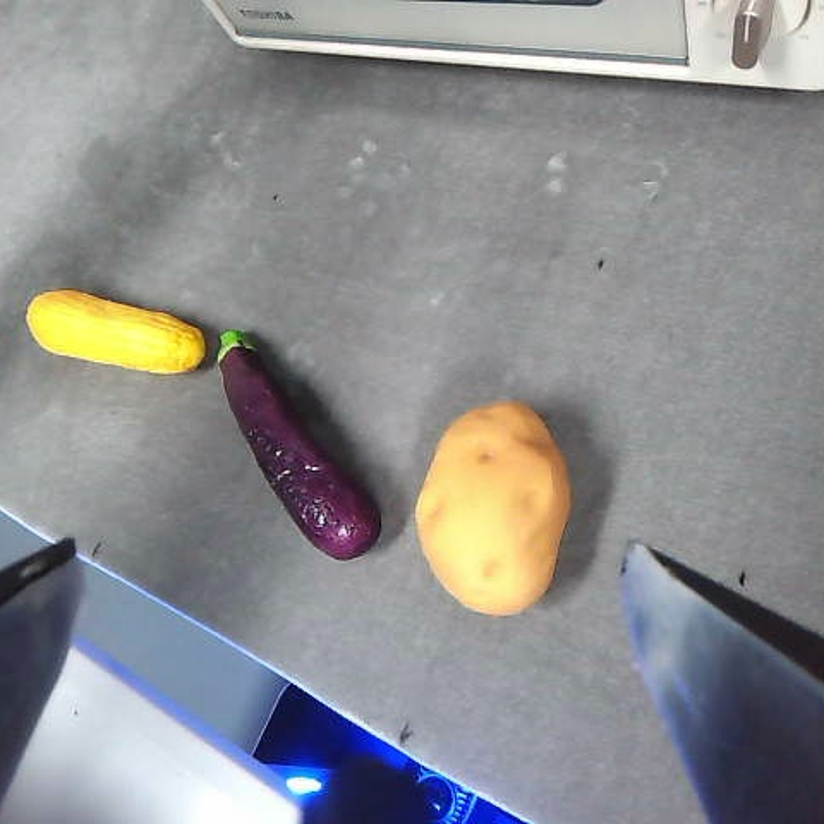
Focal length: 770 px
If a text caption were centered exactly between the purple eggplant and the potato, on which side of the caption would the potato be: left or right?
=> right
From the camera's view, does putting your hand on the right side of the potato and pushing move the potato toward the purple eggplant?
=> yes
